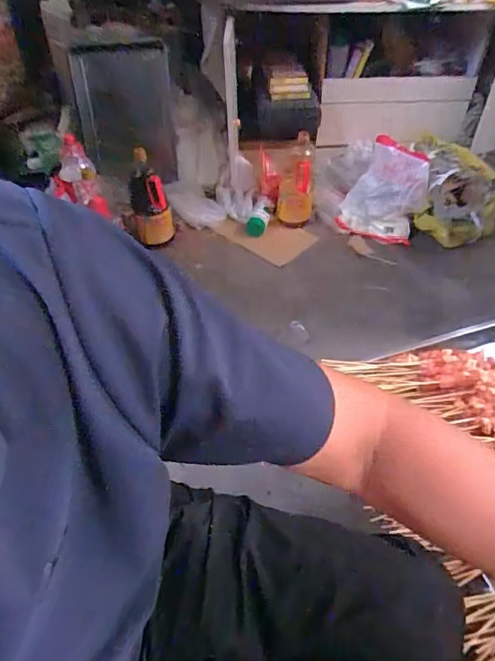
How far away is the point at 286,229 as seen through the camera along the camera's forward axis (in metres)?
1.442

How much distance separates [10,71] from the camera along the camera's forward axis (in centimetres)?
143.4

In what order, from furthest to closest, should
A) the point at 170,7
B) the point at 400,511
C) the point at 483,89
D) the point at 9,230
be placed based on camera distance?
the point at 483,89 → the point at 170,7 → the point at 400,511 → the point at 9,230

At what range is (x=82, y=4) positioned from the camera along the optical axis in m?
1.367

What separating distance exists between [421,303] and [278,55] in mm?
810

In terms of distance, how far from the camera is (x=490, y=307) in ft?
3.722

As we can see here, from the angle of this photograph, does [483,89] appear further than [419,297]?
Yes

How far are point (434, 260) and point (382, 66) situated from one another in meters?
0.584

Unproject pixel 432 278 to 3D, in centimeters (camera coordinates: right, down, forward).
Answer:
(51.5, -14.5, 128.4)

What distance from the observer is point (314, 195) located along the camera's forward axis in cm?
146.6

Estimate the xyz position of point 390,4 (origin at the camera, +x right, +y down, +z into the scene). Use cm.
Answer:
(35.6, -81.0, 114.9)

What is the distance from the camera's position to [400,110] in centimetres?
147.2

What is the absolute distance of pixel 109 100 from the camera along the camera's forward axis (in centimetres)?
148.3

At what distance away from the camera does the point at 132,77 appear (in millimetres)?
1417

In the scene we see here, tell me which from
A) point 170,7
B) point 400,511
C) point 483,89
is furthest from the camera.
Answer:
point 483,89

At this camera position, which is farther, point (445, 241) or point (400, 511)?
point (445, 241)

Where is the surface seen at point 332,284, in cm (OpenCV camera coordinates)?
(24.6, -13.3, 133.3)

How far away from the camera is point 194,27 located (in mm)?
1242

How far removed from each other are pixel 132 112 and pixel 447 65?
0.969 meters

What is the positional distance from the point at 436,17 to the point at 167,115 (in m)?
0.801

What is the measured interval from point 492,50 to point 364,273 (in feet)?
2.280

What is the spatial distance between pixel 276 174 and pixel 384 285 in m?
0.477

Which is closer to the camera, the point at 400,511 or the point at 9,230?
the point at 9,230
